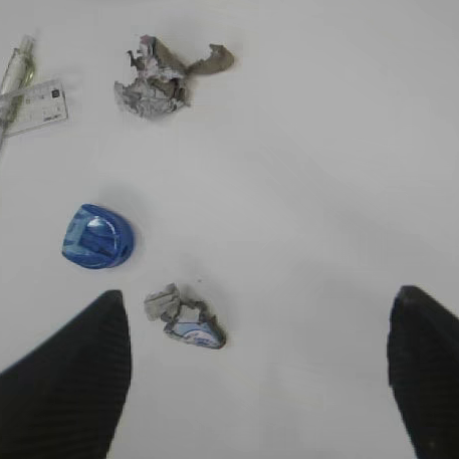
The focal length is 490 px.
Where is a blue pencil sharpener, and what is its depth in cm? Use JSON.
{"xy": [99, 238], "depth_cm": 30.4}
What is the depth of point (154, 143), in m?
0.319
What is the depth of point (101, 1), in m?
0.334
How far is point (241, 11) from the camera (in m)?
0.316
